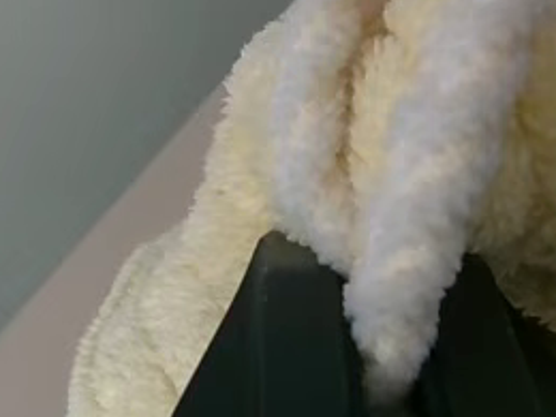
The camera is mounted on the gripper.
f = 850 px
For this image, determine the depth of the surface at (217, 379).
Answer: Approximately 6.7 centimetres.
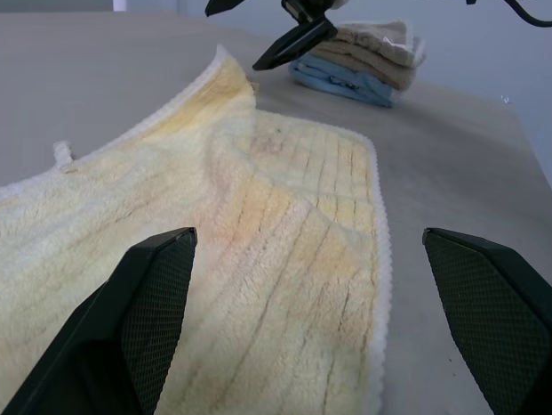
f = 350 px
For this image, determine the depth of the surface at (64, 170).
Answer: Approximately 21.9 centimetres.
